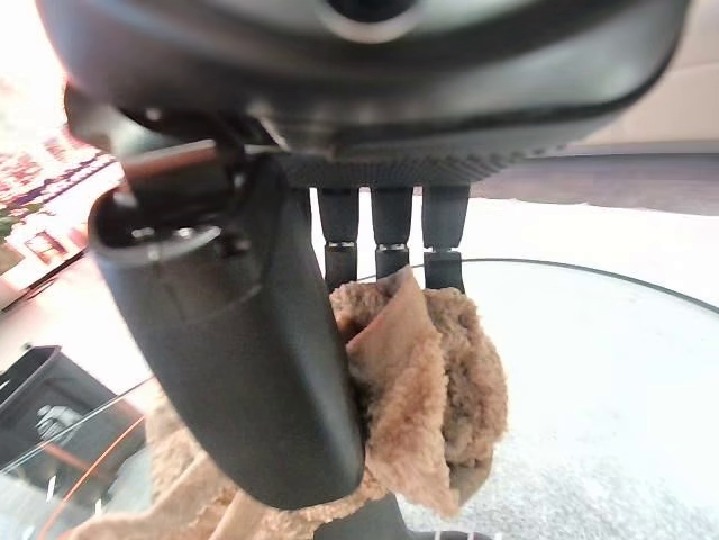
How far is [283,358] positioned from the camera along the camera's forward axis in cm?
6.7

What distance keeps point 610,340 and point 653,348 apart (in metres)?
0.050

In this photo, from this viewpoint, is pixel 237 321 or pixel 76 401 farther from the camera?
pixel 76 401

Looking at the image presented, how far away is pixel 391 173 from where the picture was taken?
3.00 inches

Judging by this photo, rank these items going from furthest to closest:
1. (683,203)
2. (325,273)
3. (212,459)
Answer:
(683,203) → (325,273) → (212,459)

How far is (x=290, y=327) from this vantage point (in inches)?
2.59

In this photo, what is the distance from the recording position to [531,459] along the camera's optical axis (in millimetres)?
457

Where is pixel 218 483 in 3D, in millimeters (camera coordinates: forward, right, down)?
(117, -48, 70)

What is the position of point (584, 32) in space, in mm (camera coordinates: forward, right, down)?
(44, 29, -32)

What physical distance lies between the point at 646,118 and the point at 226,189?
96.0cm

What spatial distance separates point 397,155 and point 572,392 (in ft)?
1.823

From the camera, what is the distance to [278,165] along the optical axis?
0.063m

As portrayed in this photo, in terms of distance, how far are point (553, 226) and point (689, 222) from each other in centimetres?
22.6

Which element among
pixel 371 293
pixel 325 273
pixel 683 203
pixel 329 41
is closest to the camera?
pixel 329 41

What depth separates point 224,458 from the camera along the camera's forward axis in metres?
0.078

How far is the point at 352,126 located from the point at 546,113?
0.031 meters

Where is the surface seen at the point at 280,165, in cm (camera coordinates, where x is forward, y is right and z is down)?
(6.4, -1.5, -2.2)

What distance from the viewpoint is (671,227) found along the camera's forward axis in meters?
0.622

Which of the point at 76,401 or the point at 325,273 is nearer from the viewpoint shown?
the point at 325,273

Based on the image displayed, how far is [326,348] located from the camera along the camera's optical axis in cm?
7.6

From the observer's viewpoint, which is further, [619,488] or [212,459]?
[619,488]

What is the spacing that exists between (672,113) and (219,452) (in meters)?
0.939

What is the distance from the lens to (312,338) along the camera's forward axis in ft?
0.234
